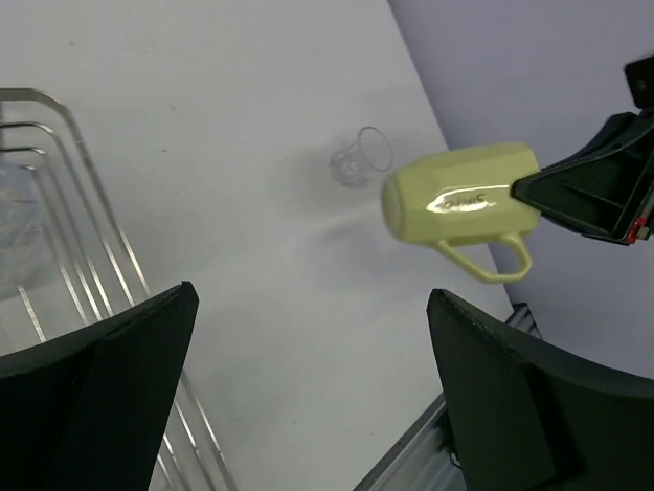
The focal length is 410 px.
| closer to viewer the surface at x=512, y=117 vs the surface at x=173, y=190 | The surface at x=173, y=190 |
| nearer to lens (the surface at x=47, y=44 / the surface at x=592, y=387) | The surface at x=592, y=387 |
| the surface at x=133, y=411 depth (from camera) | 4.1 inches |
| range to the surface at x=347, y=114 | 24.9 inches |
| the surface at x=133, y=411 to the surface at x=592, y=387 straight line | 4.0 inches |
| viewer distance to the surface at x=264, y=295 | 18.1 inches |
